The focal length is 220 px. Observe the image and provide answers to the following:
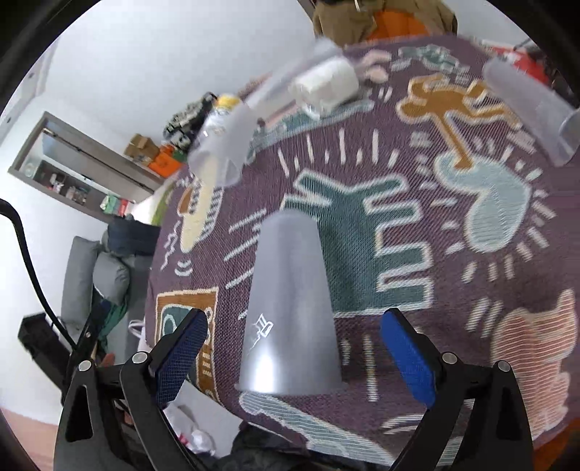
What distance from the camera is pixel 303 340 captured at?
0.453 ft

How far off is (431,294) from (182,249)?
1.207 ft

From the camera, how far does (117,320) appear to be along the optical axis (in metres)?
1.22

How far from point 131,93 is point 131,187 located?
1.42 m

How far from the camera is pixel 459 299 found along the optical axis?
14.3 centimetres

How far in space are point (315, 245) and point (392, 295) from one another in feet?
0.26

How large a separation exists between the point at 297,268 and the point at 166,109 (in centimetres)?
233.1

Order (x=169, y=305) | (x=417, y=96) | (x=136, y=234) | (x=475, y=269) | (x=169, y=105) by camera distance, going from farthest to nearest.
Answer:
(x=169, y=105), (x=136, y=234), (x=169, y=305), (x=417, y=96), (x=475, y=269)

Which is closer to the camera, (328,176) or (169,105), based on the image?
(328,176)

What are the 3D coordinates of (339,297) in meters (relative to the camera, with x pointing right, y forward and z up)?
(0.043, 0.199, -0.044)

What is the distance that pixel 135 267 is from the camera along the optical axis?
1276mm

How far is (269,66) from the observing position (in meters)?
1.29

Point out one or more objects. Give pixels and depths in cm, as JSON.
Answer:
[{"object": "patterned cloth", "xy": [453, 225], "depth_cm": 16.4}]

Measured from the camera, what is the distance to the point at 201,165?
303 millimetres

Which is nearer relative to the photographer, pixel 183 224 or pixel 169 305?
pixel 169 305

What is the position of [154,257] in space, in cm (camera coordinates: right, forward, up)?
(-29.7, 41.4, -1.7)

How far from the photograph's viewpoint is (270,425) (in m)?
0.18

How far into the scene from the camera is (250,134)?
341 mm
